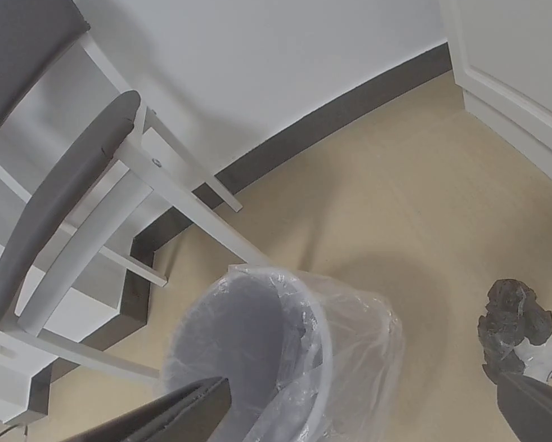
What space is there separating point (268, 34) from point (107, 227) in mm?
566

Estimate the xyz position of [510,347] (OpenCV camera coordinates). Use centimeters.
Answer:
(26.1, 14.8, 24.5)

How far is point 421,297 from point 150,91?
77.5cm

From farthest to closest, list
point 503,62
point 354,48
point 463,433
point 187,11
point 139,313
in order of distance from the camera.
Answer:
point 139,313, point 354,48, point 187,11, point 503,62, point 463,433

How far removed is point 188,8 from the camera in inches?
23.35

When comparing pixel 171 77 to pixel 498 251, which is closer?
pixel 498 251

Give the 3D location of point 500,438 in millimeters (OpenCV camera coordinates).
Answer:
(280, 297, 249)

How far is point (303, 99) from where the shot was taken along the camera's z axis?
2.577 feet

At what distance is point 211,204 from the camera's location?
956 millimetres

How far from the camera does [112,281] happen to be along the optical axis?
32.97 inches

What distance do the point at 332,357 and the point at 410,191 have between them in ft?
1.485

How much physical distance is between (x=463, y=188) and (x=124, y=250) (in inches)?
38.67

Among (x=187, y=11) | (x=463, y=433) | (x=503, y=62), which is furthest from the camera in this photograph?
(x=187, y=11)

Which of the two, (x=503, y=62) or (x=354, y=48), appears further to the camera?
(x=354, y=48)

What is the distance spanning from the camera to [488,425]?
0.884 feet

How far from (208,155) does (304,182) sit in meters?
0.291

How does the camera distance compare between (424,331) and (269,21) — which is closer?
(424,331)

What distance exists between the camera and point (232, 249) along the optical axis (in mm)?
476

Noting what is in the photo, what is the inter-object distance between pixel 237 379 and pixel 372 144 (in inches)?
24.72

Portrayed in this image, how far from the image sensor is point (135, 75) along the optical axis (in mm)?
677

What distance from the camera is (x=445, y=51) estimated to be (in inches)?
27.62

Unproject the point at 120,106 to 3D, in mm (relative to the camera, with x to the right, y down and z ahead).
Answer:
(-230, -160, 400)

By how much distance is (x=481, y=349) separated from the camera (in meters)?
0.332
